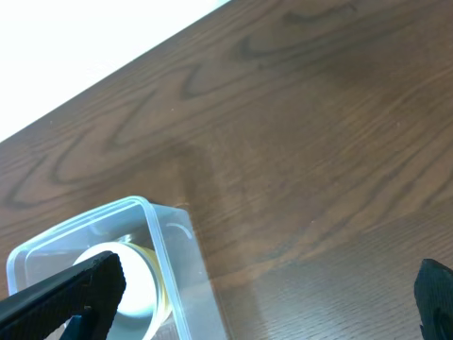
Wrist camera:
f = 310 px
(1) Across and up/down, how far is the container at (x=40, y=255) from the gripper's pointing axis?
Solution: The gripper should go 25.0 cm left and 15.5 cm down.
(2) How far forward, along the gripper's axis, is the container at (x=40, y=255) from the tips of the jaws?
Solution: About 19.2 cm, forward only.
